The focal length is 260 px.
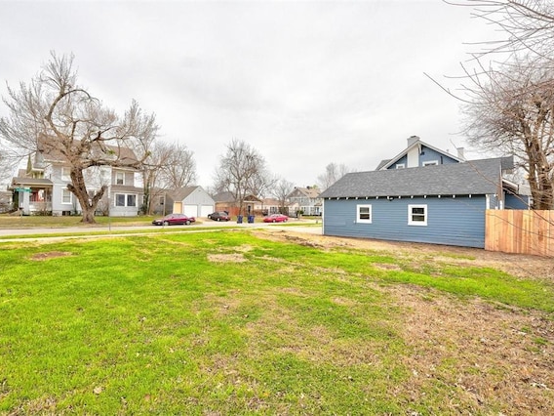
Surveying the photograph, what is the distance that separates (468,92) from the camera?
269 cm

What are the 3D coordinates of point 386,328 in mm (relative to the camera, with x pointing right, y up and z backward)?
(1703, -1870, -4124)

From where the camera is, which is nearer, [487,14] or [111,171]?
[487,14]

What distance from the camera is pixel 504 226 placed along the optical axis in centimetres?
1237

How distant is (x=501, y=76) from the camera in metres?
2.72

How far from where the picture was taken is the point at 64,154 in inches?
847

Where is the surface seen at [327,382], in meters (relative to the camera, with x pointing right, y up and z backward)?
(0.53, -1.84, -2.80)

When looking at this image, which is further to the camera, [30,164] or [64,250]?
[30,164]

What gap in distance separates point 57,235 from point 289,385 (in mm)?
16745

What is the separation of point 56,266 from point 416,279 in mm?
9898

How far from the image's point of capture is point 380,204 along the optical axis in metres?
16.6

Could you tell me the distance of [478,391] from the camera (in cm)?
273

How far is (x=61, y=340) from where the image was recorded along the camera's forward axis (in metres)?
3.48

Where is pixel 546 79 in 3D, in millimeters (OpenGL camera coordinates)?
(2514, 1195, -2495)

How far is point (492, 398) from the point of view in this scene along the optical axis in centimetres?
263

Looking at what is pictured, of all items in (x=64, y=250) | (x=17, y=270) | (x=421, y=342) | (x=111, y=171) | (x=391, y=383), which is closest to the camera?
(x=391, y=383)

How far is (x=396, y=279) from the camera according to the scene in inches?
278

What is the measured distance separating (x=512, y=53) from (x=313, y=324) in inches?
159

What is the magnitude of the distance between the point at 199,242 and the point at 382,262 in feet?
27.1

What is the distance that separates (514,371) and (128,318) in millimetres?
5249

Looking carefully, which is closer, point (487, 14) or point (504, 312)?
point (487, 14)

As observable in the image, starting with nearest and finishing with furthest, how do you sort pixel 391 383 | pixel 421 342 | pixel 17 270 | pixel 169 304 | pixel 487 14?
pixel 487 14, pixel 391 383, pixel 421 342, pixel 169 304, pixel 17 270

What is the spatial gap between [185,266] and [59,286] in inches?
118
